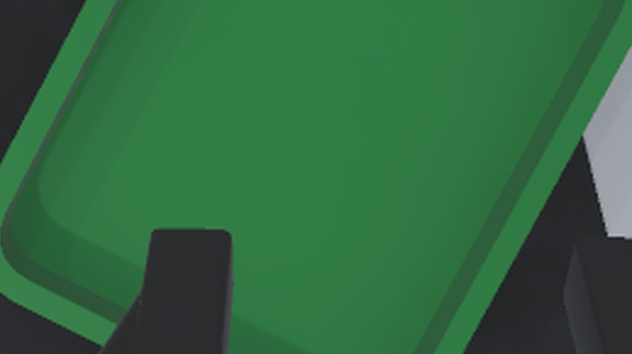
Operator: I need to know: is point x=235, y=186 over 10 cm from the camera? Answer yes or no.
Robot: Yes
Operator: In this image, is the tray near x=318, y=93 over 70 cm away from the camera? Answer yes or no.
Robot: No
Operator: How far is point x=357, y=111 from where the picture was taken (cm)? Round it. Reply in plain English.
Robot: It's about 31 cm away.
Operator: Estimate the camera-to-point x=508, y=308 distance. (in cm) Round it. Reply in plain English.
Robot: Approximately 33 cm.
